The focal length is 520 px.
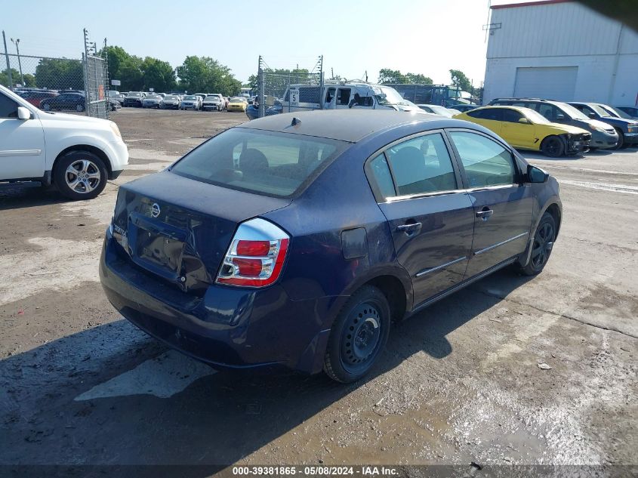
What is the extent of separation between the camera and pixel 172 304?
9.33ft

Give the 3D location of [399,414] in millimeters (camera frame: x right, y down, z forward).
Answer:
(474, 1032, 3057)

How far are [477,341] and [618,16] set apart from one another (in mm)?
3346

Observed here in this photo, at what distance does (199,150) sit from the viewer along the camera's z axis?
3922mm

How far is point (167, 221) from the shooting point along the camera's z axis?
300cm

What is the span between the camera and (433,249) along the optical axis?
3641mm

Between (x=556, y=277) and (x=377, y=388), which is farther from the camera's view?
(x=556, y=277)

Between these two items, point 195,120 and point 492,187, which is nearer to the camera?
point 492,187

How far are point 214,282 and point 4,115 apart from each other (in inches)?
232

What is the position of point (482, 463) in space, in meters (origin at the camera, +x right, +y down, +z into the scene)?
(0.84, 1.16, 2.69)

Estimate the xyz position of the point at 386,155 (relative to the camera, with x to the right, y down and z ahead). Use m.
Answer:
(0.45, -0.55, 3.46)

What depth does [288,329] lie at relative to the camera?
2.78 metres

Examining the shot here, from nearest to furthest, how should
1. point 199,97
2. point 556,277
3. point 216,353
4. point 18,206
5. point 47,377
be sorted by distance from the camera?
1. point 216,353
2. point 47,377
3. point 556,277
4. point 18,206
5. point 199,97

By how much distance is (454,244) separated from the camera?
385 centimetres

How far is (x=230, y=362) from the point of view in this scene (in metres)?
2.74

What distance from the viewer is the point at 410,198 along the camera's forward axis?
3510mm

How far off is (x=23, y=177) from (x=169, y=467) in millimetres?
6103

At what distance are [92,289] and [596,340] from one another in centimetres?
423

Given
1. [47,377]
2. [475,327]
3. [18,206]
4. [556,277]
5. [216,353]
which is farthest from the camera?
[18,206]

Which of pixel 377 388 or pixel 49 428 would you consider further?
pixel 377 388

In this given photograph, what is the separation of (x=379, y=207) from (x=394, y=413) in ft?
4.06

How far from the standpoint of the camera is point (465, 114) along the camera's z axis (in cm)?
1717

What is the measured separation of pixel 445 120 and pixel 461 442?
7.90 feet
